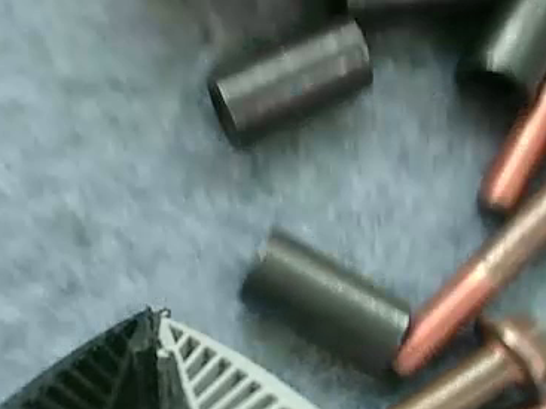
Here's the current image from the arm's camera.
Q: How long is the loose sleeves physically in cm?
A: 3.4 centimeters
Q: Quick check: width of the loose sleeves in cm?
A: 1.7 centimeters
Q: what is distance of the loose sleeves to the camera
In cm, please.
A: 14.0 centimeters
